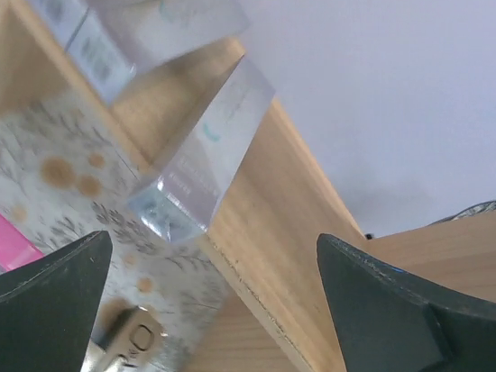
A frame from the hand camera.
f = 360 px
[request] I'm curious how wide the silver carton @ (178, 197) is.
[reply] 4 centimeters
[request] depth from camera for the silver carton @ (178, 197)
[reply] 20 centimeters
